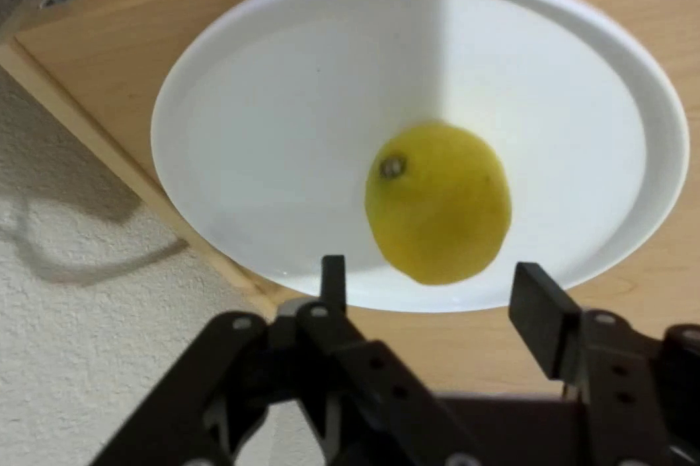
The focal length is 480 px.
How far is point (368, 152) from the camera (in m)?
0.24
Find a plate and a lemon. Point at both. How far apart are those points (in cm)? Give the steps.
Plate: pixel (319, 68), depth ~ 20.6 cm
Lemon: pixel (437, 191), depth ~ 20.3 cm
Gap across the image ~ 7.2 cm
Depth gap = 20.6 - 20.3 = 0.3 cm
Total distance = sqrt(gap across the image**2 + depth gap**2) = sqrt(7.2**2 + 0.3**2) = 7.2 cm
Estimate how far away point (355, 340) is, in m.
0.11
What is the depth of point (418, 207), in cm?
20.4
